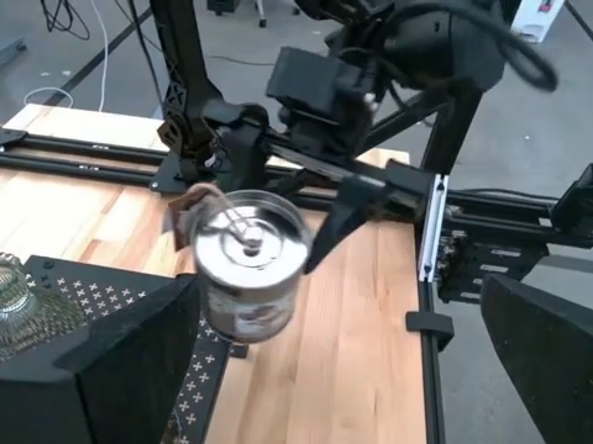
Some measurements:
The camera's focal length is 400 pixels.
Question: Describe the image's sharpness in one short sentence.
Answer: The image is somewhat soft, with motion blur around the moving robot arm and the item it holds.

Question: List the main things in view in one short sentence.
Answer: A black robot arm, a shiny metal-lidded container, a light wooden tabletop, a black board with white crosses, a greenish glass-like object, black frame rails and some cables are in view.

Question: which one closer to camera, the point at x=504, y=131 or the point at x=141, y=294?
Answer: The point at x=141, y=294 is nearer the lens.

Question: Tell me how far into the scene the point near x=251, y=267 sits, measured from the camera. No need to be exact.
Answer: That's 245 millimeters.

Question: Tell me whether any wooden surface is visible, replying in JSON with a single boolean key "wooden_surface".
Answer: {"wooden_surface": true}

